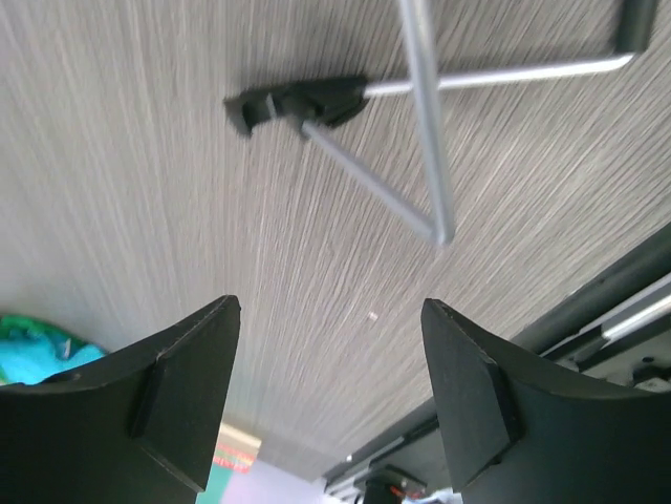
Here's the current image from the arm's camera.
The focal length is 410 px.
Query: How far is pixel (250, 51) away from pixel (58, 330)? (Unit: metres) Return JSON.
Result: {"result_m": 0.664}
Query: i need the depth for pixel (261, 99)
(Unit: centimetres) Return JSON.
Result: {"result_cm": 19.5}
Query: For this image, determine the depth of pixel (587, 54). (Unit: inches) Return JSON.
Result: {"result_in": 6.3}
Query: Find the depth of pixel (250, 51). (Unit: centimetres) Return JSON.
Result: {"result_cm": 20.6}
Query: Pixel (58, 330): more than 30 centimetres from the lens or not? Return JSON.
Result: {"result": true}
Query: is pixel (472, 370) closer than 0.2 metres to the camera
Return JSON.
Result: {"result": true}
